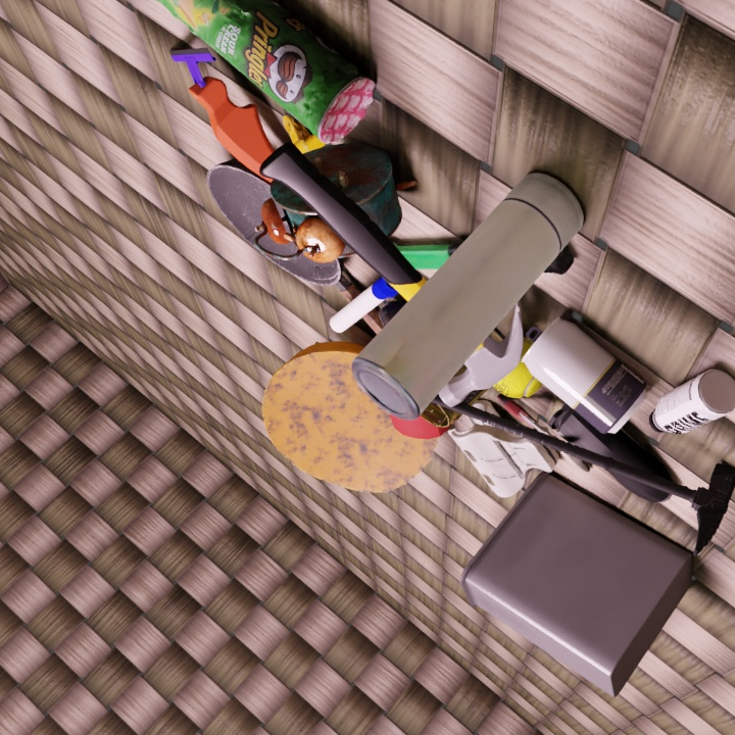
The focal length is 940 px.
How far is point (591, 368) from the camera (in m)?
0.877
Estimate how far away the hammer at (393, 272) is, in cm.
87.3
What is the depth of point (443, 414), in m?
1.011
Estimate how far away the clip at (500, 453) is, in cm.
120.4
